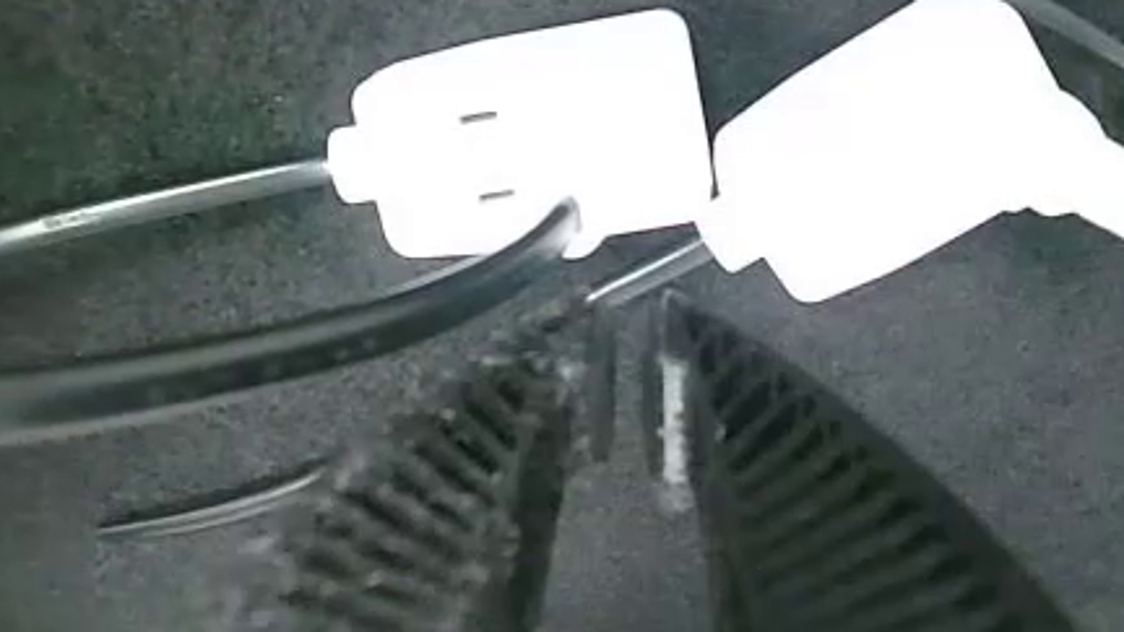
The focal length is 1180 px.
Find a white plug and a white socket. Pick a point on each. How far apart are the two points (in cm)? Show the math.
White plug: at (914, 170), depth ≈ 16.7 cm
White socket: at (524, 133), depth ≈ 17.0 cm
Gap in the image plane ≈ 5.6 cm
Depth gap = 17.0 - 16.7 = 0.3 cm
Distance = √(gap in the image plane² + depth gap²) = √(5.6² + 0.3²) = 5.6 cm
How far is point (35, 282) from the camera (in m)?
0.199
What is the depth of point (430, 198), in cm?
17.2
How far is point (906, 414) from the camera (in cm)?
20.9
